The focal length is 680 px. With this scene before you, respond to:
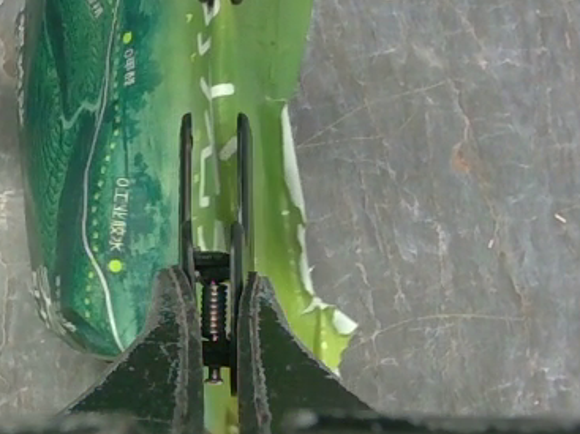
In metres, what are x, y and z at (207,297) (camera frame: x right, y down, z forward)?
(-0.016, 0.015, 0.130)

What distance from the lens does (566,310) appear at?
1.608 ft

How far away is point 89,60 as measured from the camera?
10.28 inches

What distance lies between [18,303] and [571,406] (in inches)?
14.38

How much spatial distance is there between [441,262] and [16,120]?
0.917 ft

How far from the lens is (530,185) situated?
499 mm

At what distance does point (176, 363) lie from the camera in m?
0.094

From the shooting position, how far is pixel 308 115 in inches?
17.27

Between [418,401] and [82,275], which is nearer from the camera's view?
[82,275]

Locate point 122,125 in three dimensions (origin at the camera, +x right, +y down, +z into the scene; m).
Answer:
(-0.061, -0.033, 0.243)

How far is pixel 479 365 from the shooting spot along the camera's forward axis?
454 millimetres

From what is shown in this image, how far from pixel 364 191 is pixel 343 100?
0.062 metres

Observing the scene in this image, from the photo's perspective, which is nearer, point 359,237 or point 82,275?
point 82,275

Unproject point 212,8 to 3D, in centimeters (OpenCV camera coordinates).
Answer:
(-2.1, -5.6, 18.0)

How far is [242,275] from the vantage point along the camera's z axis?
14.1cm

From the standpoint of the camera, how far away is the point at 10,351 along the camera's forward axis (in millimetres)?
345

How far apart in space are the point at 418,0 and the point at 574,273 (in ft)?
0.733

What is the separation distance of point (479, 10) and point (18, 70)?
1.086 feet

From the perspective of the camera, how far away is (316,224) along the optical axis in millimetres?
427

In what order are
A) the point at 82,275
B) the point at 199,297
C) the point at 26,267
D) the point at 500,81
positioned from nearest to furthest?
1. the point at 199,297
2. the point at 82,275
3. the point at 26,267
4. the point at 500,81

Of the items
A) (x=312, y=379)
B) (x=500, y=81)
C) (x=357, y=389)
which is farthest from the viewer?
(x=500, y=81)

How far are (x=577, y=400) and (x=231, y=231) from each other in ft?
1.310

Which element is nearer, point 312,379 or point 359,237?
point 312,379
